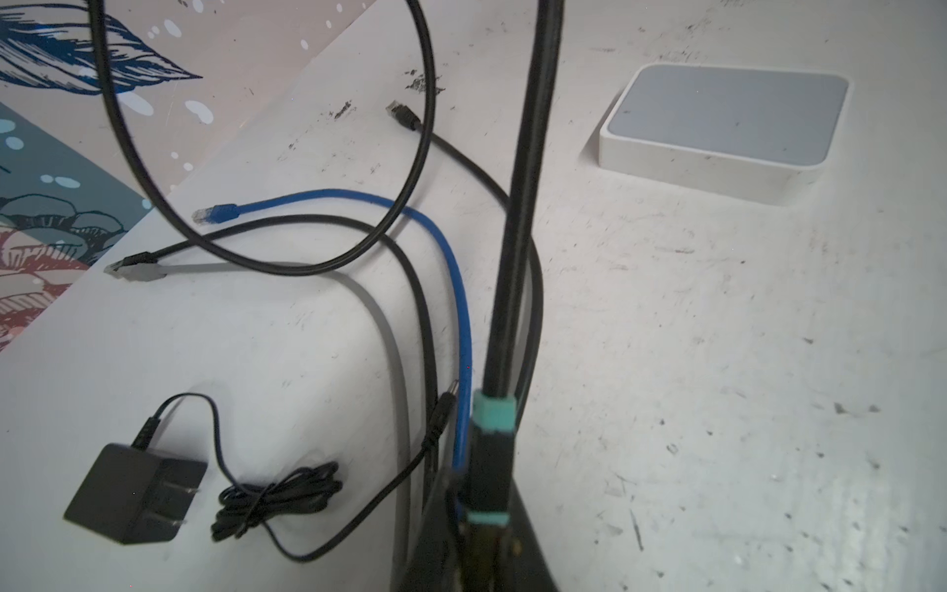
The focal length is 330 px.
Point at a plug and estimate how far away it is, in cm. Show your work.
Position in the image: (136, 492)
Endpoints: (89, 471), (186, 513)
Apparent span = √((186 − 89)² + (513 − 471)²) = 106 px
True span ≈ 5.4 cm
Depth = focal length × true span ÷ apparent span = 330 × 5.4 ÷ 106 = 16.8 cm
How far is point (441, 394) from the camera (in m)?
0.161
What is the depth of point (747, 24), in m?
0.238
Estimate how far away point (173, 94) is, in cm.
37.9
